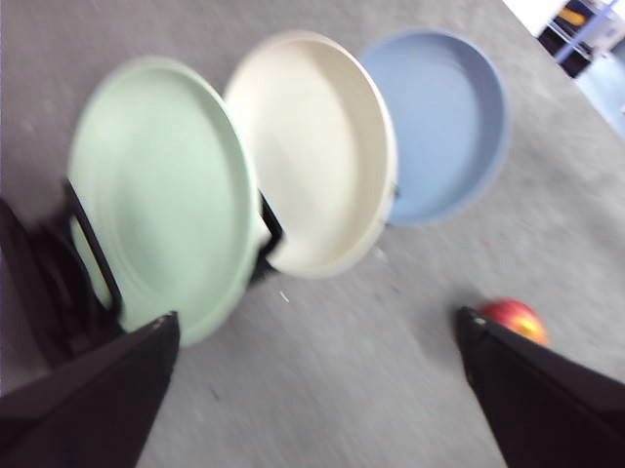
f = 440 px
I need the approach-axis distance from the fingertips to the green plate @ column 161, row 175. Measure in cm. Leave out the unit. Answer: 23.5
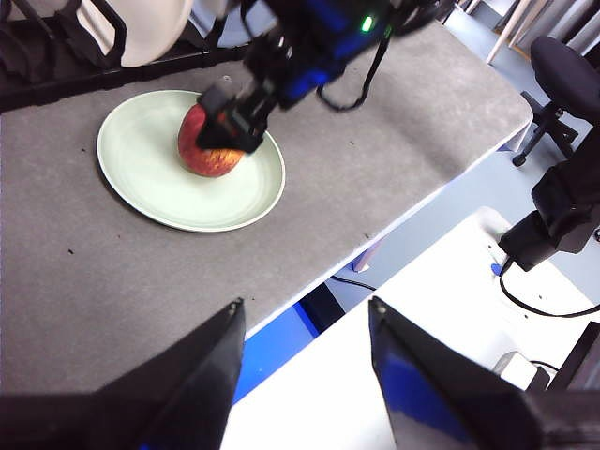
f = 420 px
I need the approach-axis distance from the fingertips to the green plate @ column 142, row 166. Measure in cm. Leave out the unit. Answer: 33.6
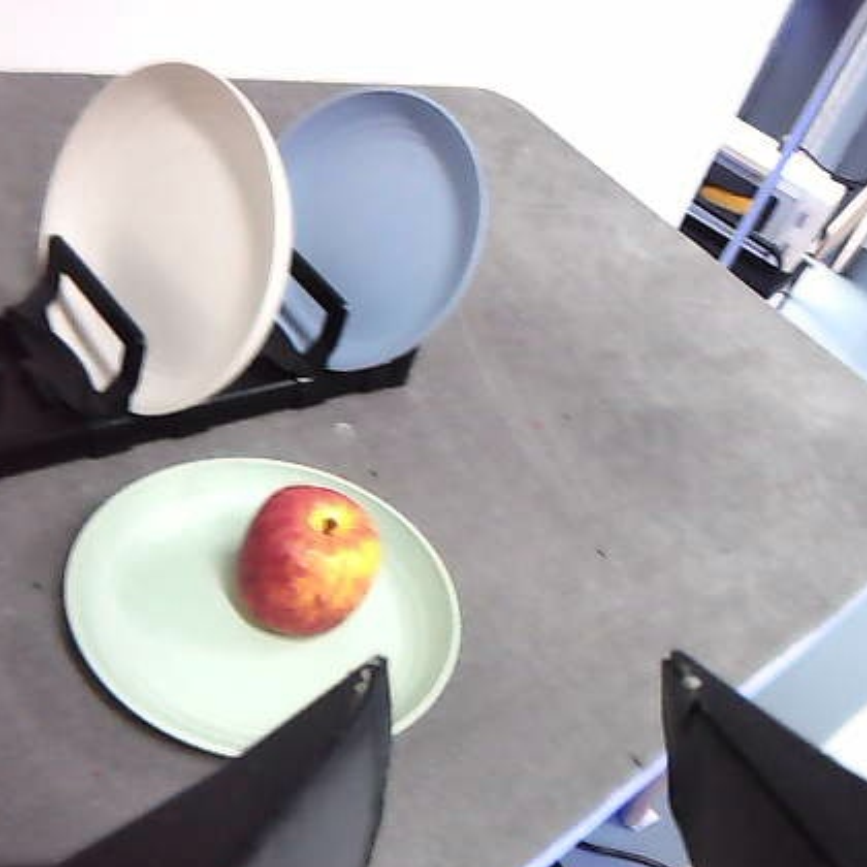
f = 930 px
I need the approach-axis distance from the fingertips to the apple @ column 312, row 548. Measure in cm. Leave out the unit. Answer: 31.7
